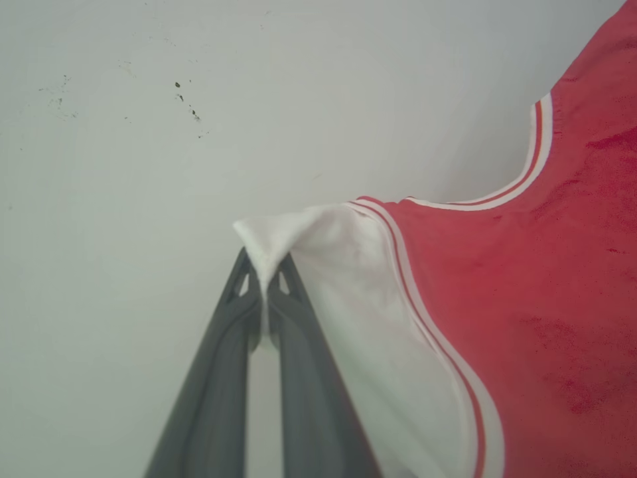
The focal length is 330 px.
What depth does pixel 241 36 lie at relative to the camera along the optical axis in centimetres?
29.9

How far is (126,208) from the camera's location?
0.991ft

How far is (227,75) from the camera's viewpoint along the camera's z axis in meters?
0.31

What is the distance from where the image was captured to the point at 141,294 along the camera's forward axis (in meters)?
0.33

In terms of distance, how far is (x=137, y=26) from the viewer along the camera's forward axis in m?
0.27

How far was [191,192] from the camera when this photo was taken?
32.2cm

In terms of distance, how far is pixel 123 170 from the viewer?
0.29 meters

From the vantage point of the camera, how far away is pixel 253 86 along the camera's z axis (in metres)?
0.32
